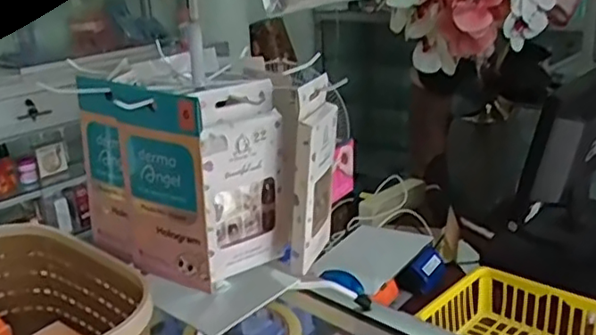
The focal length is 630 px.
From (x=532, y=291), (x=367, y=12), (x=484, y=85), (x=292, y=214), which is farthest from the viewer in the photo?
(x=367, y=12)

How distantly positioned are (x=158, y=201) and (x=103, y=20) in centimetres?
207.9

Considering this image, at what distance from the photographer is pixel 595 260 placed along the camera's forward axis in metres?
1.082

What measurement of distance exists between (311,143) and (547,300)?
598mm

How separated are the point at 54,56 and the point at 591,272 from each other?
1836mm

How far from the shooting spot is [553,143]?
906mm

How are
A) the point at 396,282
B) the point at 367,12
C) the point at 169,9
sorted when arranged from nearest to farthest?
1. the point at 396,282
2. the point at 169,9
3. the point at 367,12

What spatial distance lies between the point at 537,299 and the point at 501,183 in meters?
0.333

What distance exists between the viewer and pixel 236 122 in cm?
44.0

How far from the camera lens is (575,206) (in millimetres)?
1074

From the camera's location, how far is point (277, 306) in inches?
21.65

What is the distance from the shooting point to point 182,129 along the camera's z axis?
0.414 metres

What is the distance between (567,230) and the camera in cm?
108.2

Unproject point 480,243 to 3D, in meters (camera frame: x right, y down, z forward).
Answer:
(0.350, 0.146, 1.207)

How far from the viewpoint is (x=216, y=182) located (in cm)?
44.2

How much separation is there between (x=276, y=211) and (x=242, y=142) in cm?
7.0

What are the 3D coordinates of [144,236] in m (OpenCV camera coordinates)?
(-0.114, 0.051, 0.468)

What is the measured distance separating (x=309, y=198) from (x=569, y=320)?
0.604 m

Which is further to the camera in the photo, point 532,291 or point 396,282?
point 396,282

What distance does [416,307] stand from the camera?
1.035 m

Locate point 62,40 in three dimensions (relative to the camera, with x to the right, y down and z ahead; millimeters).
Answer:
(-824, -445, 2206)

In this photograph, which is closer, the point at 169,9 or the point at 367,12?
the point at 169,9

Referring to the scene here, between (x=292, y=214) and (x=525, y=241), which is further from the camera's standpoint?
(x=525, y=241)
